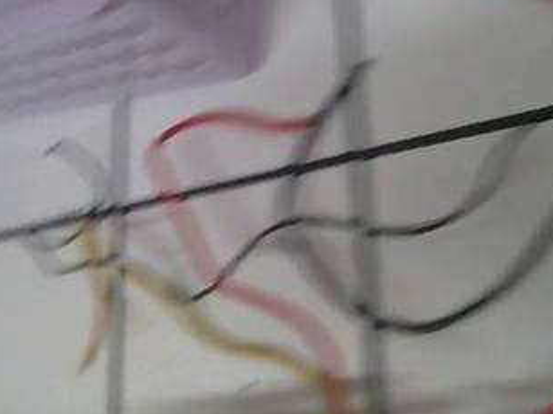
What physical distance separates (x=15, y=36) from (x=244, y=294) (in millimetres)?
108

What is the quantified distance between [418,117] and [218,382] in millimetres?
107

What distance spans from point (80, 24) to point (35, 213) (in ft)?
0.373

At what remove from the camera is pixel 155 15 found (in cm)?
20.4

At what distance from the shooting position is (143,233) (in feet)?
0.871

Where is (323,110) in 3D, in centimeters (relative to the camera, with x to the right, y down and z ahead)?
(1.5, -3.2, 24.0)

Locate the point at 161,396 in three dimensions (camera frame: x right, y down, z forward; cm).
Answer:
(-4.0, 6.6, 24.4)

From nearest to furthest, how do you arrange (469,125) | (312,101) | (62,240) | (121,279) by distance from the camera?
(469,125) → (312,101) → (121,279) → (62,240)

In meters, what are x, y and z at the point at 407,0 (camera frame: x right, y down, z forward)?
(0.042, -0.066, 0.234)

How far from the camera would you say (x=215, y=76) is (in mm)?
256

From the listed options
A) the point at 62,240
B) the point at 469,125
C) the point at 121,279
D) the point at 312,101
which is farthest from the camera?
the point at 62,240

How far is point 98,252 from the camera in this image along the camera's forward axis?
0.274m

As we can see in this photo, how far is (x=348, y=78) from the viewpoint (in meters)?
0.238

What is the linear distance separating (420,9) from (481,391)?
11.9cm

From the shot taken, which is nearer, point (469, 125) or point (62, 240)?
point (469, 125)

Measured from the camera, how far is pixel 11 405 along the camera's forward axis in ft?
0.912

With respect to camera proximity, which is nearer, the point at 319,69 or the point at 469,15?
the point at 469,15

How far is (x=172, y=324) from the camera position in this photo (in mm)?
249

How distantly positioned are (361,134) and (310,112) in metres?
0.021

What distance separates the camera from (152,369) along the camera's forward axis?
24.9 centimetres

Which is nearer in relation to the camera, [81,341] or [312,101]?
[312,101]

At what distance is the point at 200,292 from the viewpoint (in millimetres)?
246

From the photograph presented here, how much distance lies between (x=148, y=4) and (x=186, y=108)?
7.4cm
